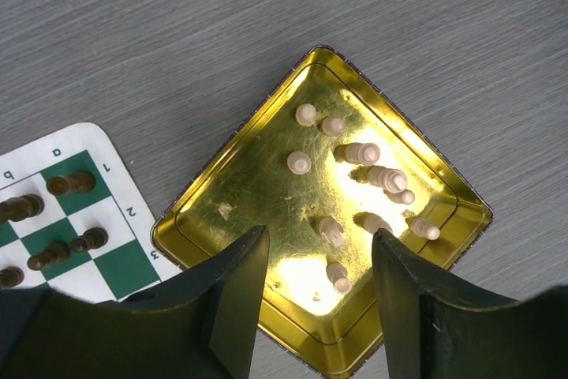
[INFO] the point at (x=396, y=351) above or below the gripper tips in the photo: below
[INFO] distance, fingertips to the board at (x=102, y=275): 20.7 cm
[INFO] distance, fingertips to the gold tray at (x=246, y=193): 13.0 cm
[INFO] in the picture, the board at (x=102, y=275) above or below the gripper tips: below
